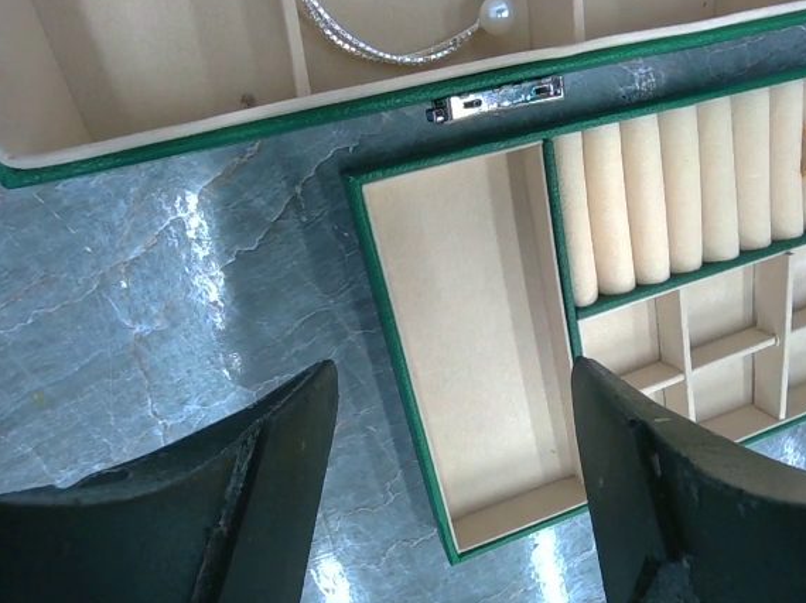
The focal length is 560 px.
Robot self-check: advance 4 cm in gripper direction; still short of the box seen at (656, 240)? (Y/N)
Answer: Y.
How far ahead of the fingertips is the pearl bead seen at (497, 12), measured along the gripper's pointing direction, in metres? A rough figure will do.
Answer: Estimated 0.10 m.
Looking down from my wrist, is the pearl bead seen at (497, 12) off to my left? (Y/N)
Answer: N.
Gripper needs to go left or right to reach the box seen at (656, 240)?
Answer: My answer: right.
